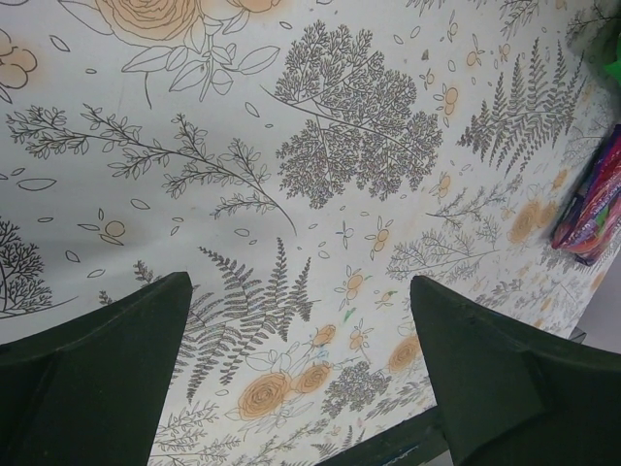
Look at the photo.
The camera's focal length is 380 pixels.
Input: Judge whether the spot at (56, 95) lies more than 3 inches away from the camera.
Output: Yes.
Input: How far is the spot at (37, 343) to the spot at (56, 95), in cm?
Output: About 8.9 centimetres.
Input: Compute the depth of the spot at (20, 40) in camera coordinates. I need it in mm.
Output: About 116 millimetres.
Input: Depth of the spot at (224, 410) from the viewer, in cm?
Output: About 24.2 centimetres.
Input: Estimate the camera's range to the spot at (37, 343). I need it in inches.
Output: About 3.1 inches.
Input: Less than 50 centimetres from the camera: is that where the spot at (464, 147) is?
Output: Yes.
